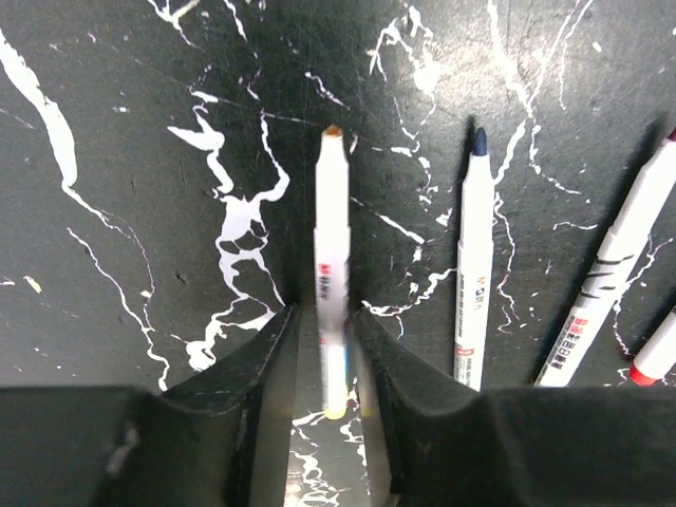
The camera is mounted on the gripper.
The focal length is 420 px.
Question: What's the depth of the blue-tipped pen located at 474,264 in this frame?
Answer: Around 12.3 cm.

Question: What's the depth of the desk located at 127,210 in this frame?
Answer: Around 11.9 cm.

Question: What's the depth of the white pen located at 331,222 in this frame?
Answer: Around 11.4 cm.

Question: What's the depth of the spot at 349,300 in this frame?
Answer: Around 13.9 cm.

